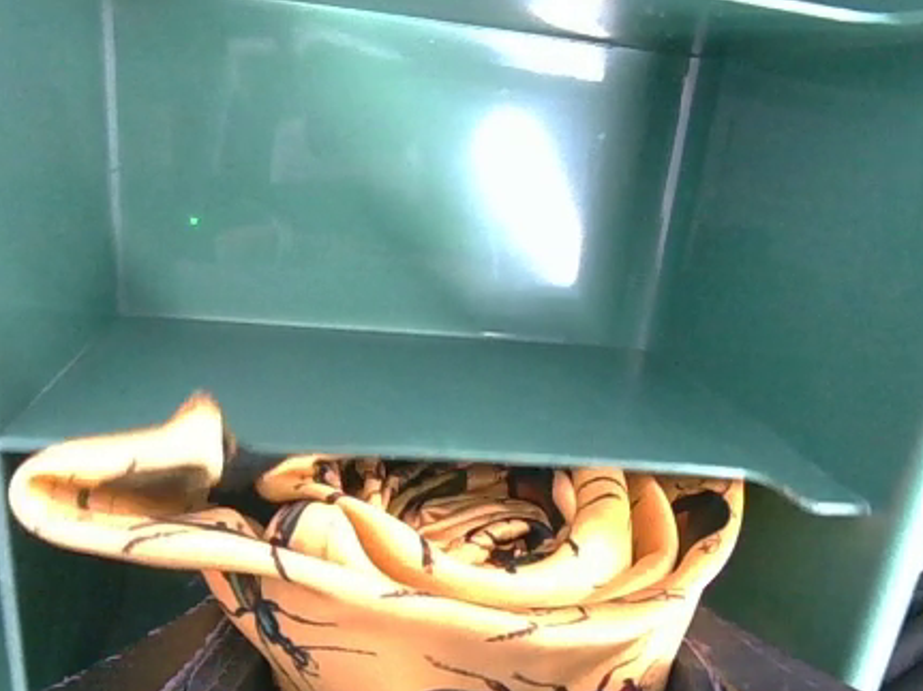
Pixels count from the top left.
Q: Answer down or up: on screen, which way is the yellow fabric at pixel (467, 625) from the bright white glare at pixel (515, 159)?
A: Down
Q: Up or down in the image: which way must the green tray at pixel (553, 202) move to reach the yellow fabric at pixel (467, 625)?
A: Down
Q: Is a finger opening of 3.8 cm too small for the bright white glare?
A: No
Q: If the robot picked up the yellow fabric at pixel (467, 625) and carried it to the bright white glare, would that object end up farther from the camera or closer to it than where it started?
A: Farther
